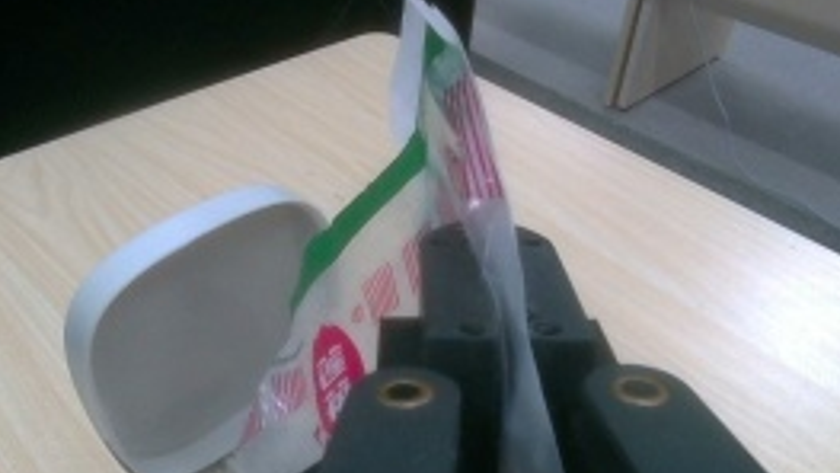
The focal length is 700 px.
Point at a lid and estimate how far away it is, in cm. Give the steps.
Pixel: (177, 314)
Edge pixels: (116, 455), (235, 193)
Size in pixels = √((235 - 116)² + (455 - 193)²) = 288 px
Actual size ≈ 7.1 cm
Distance from the camera = focal length × actual size / size in pixels = 700 × 7.1 / 288 = 17.3 cm
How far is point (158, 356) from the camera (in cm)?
16.9
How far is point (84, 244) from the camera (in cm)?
41.5
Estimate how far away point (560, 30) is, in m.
2.214
